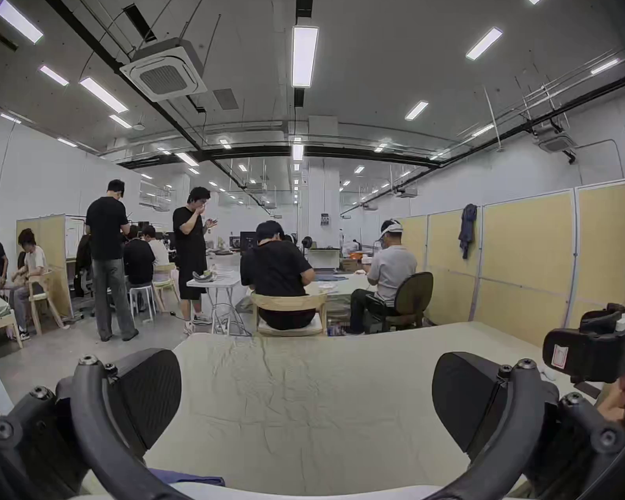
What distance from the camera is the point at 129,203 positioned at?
4.782 meters

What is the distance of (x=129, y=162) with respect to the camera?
18.254 feet

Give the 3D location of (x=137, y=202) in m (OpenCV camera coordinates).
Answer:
(-5.200, -1.366, 5.203)

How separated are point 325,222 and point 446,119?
17.914 ft

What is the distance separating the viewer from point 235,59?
3659mm

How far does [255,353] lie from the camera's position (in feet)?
3.483

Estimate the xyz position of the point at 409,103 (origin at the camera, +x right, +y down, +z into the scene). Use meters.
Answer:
(2.928, -4.372, 5.345)

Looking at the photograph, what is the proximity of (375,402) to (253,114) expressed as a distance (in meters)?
7.692

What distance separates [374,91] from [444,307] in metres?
5.821

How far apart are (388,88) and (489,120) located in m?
3.792

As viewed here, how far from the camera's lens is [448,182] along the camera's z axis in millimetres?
6890

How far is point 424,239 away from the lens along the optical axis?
2.734 m

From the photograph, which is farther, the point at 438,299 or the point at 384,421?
the point at 438,299

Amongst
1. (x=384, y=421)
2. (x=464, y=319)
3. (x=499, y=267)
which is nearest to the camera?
(x=384, y=421)

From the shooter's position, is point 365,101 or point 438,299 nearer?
point 438,299

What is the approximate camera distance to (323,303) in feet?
5.355

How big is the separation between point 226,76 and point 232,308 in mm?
5605

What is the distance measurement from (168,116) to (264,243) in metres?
4.366

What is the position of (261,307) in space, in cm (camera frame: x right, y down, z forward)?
(-33.9, 38.2, 142.7)

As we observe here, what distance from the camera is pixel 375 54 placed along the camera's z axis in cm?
355.3

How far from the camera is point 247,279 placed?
1.517 meters

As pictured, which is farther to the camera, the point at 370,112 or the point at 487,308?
the point at 370,112

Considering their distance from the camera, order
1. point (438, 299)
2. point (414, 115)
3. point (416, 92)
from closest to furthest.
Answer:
1. point (438, 299)
2. point (416, 92)
3. point (414, 115)
